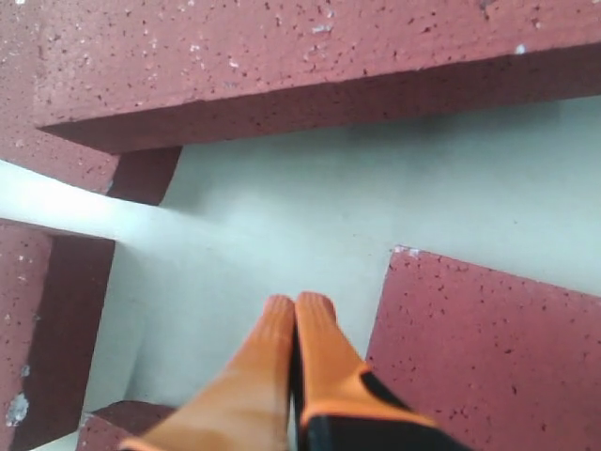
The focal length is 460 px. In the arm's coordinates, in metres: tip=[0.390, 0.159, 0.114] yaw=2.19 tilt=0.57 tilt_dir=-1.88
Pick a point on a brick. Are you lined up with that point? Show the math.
Brick: pixel (54, 272)
Going straight down, the gripper lands at: (383, 289)
Error right in the picture ≈ -0.167 m
Error up in the picture ≈ 0.006 m
Picture right, in the arm's axes = (cos(yaw), sin(yaw)) = (cos(2.19), sin(2.19)) = (-0.580, 0.814)
Picture up, in the arm's axes = (-sin(yaw), cos(yaw)) = (-0.814, -0.580)
Move = error right × picture right + error up × picture up = -0.167 × (-0.580, 0.814) + 0.006 × (-0.814, -0.580) = (0.092, -0.139) m
Target = tip + move = (0.390, 0.159) + (0.092, -0.139) = (0.482, 0.020) m
Distance to move = √(0.092² + (-0.139)²) = 0.167 m
Lined up (within 0.02 m)? 0.167 ≥ 0.02, so no
